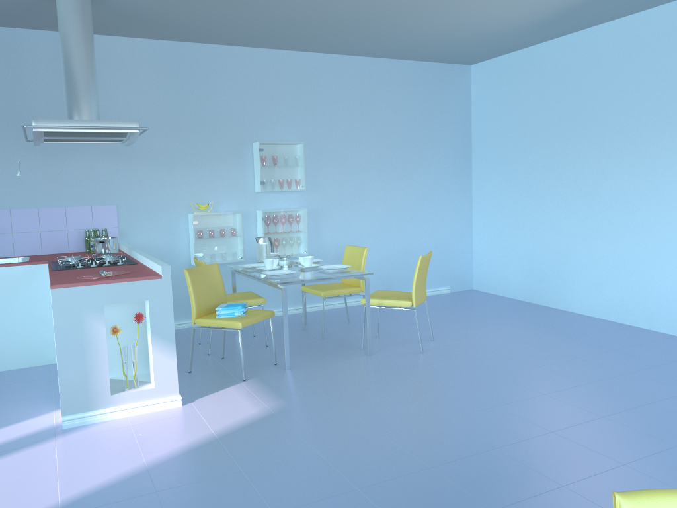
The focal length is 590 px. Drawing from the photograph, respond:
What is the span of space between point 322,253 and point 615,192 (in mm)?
2684

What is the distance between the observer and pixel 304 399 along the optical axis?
3.34 m

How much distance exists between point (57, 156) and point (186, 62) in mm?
1344

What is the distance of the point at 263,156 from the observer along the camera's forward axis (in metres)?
5.30

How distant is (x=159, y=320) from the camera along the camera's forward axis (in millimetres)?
3224

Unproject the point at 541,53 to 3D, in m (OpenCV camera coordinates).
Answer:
(1.92, -1.90, 5.54)

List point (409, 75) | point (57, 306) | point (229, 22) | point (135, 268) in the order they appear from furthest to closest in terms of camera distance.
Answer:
point (409, 75) > point (229, 22) > point (135, 268) > point (57, 306)

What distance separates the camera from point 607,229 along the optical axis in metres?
4.94

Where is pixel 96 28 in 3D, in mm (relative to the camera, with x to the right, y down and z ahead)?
(-1882, -1758, 4566)

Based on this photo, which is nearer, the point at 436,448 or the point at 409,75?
the point at 436,448

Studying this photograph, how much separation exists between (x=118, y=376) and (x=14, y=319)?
3.91 ft

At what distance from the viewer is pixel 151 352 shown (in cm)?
323

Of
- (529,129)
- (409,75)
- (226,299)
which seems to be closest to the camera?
(226,299)

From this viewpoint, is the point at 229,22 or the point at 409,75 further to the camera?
the point at 409,75

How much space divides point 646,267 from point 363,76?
314 centimetres

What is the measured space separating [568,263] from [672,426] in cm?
271

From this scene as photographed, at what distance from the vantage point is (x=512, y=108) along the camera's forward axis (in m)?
5.90

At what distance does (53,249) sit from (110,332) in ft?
5.49

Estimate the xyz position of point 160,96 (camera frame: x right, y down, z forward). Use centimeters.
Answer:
(-152, -134, 502)

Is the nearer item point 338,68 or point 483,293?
point 338,68

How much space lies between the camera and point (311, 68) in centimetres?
561

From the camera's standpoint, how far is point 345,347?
14.5 feet

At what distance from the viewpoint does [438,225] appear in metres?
6.43
